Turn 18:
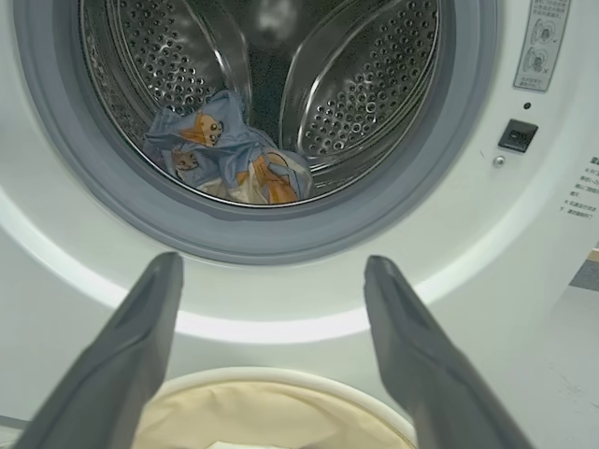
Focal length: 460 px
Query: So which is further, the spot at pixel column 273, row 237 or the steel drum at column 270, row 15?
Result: The steel drum at column 270, row 15.
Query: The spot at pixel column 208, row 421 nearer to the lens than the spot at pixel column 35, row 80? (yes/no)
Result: No.
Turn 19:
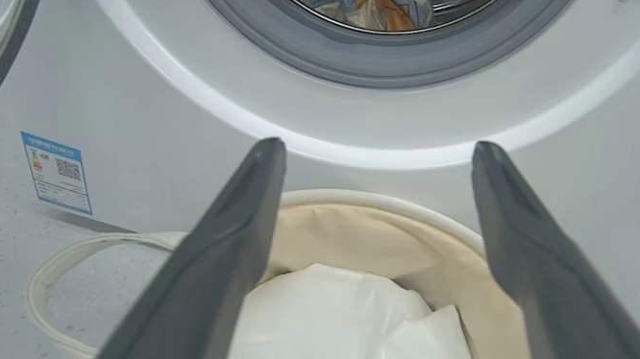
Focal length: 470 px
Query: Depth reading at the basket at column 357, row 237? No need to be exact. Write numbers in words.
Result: Fifty-one centimetres.
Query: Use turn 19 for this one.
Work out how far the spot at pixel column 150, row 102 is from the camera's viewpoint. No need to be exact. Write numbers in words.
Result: Forty-seven centimetres.
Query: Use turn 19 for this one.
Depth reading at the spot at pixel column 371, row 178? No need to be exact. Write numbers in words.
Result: Forty-seven centimetres.
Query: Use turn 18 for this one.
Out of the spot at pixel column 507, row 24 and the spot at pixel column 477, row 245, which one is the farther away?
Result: The spot at pixel column 477, row 245.
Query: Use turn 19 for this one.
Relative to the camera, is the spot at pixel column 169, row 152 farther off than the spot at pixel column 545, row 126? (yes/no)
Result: Yes.
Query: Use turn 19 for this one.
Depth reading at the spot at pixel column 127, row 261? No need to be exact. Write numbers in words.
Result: Sixty-four centimetres.
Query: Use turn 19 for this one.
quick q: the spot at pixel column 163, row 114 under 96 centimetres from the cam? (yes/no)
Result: Yes.
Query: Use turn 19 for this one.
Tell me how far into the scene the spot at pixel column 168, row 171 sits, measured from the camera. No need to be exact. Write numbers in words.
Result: Fifty-four centimetres.
